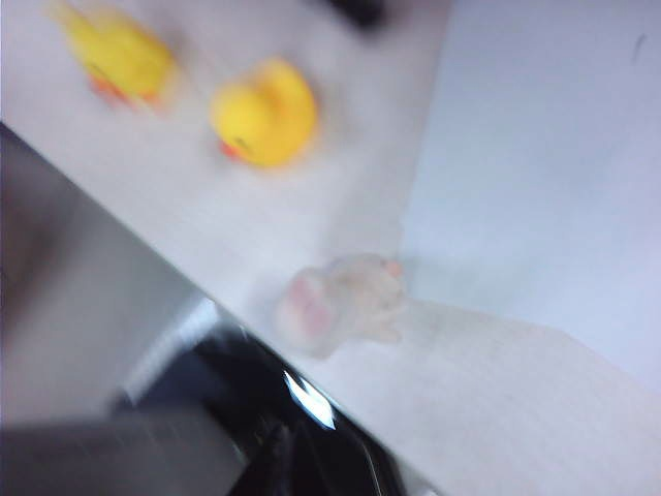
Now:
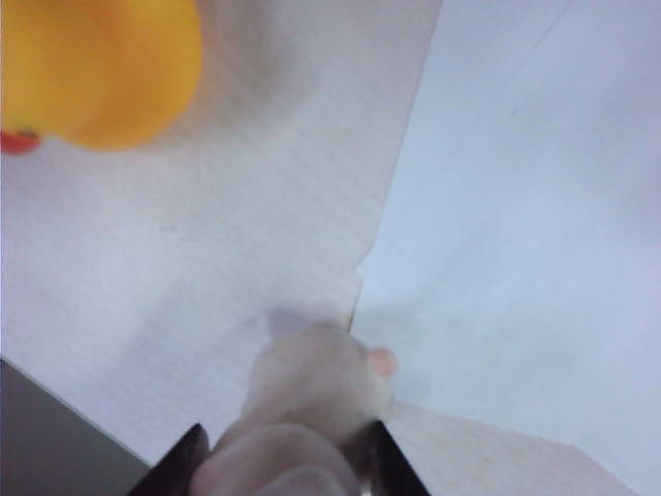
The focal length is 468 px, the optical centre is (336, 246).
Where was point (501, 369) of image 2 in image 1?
[494, 284]
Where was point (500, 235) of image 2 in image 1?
[483, 200]
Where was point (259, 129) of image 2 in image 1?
[343, 154]
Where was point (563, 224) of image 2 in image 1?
[521, 192]
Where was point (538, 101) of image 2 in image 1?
[496, 127]
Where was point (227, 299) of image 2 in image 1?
[323, 247]
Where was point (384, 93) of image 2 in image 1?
[409, 131]
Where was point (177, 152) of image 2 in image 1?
[299, 169]
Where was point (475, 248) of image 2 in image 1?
[468, 209]
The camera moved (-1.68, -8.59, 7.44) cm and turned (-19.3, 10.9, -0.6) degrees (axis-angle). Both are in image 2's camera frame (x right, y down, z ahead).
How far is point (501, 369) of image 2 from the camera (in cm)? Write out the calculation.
In image 1: (494, 284)
Lens distortion: small
Without the rotation = (494, 284) rotated by (19.3, -10.9, 0.6) degrees = (403, 126)
Shift in y = 126 − 369 = -243 px
Pixels from centre = 126 − 246 = -120 px
Depth = (focal length × move down − pixels from centre × move ahead) / shift = (468 × (-8.59) − (-120) × 7.44) / (-243) = (-4020.12 − (-892.8)) / (-243) = -3127.32 / (-243) = 12.9 cm
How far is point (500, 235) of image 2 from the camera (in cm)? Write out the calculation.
In image 1: (483, 200)
Lens distortion: small
Without the rotation = (483, 200) rotated by (19.3, -10.9, 0.6) degrees = (399, 35)
Shift in y = 35 − 235 = -200 px
Pixels from centre = 35 − 246 = -211 px
Depth = (focal length × move down − pixels from centre × move ahead) / shift = (468 × (-8.59) − (-211) × 7.44) / (-200) = (-4020.12 − (-1569.84)) / (-200) = -2450.28 / (-200) = 12.3 cm
